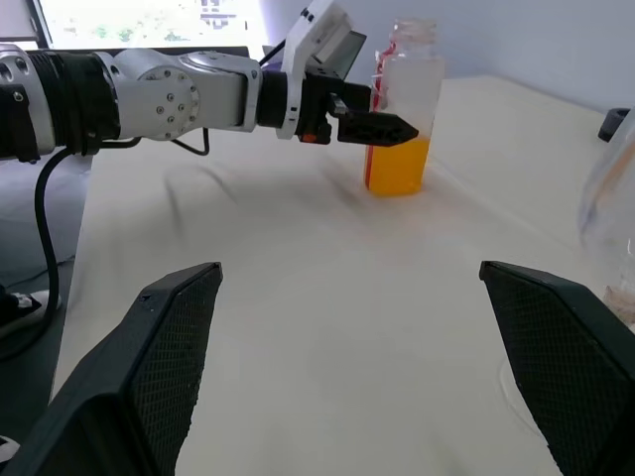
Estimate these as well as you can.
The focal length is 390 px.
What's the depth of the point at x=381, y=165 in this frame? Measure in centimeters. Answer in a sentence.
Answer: The distance from the camera to the point at x=381, y=165 is 38.1 cm.
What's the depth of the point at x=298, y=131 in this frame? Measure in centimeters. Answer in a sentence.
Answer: The distance from the camera to the point at x=298, y=131 is 35.3 cm.
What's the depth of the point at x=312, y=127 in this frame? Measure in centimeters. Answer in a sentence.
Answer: The distance from the camera to the point at x=312, y=127 is 35.3 cm.
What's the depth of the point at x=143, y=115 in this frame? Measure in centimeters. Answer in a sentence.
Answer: The distance from the camera to the point at x=143, y=115 is 28.8 cm.
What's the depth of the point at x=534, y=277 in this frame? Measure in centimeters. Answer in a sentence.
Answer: The distance from the camera to the point at x=534, y=277 is 8.1 cm.
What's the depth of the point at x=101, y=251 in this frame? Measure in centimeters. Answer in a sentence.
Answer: The distance from the camera to the point at x=101, y=251 is 31.8 cm.
